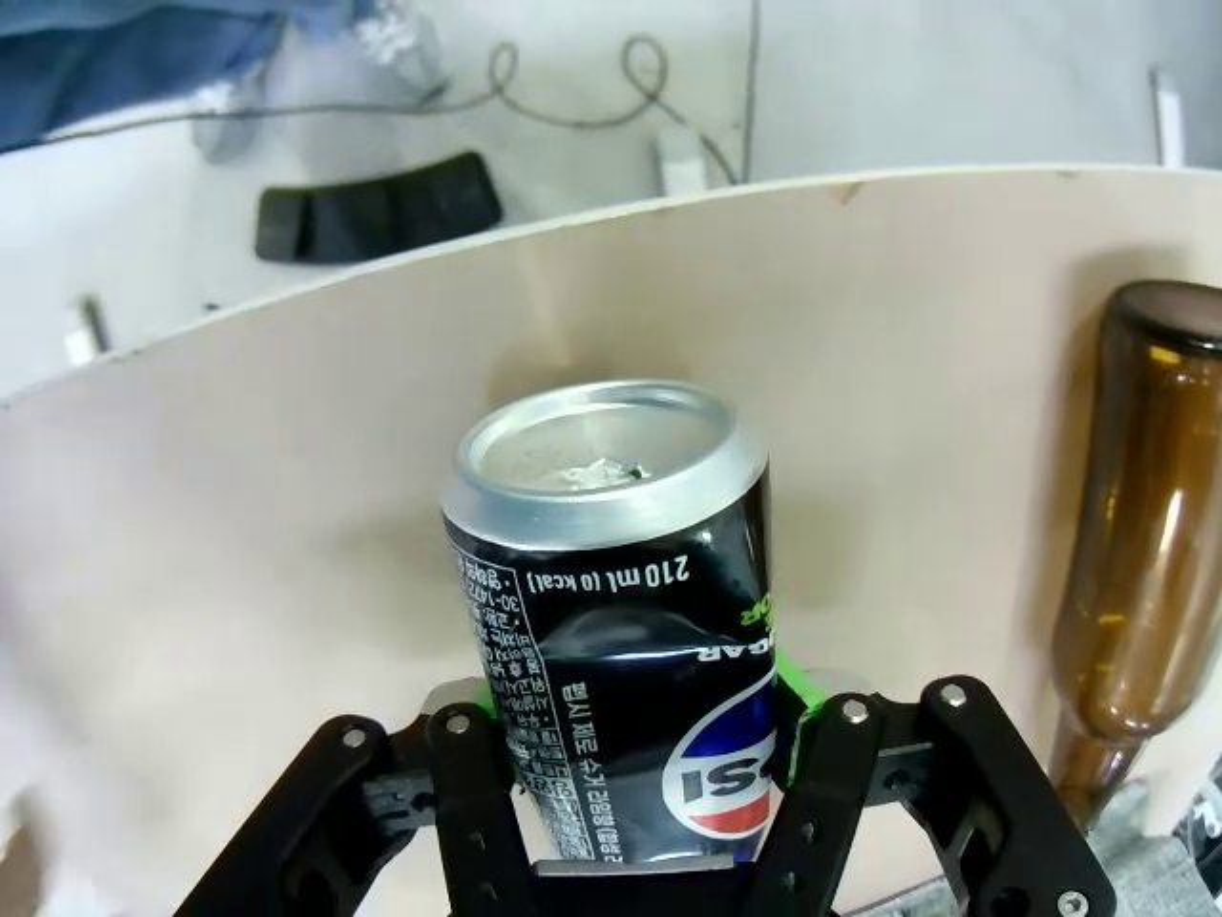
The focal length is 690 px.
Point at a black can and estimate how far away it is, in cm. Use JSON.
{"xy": [604, 505], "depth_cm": 8.9}
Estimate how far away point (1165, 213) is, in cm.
11.1
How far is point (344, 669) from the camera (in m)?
0.134
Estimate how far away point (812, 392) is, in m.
0.120
